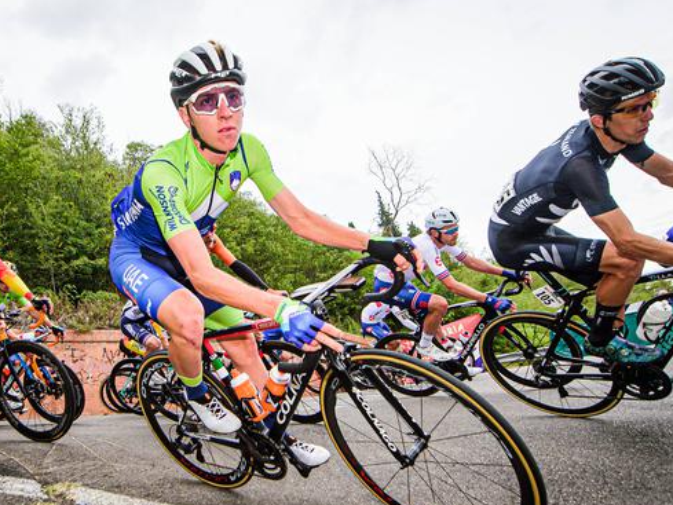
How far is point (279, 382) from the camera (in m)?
2.168
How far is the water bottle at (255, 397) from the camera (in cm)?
229.3
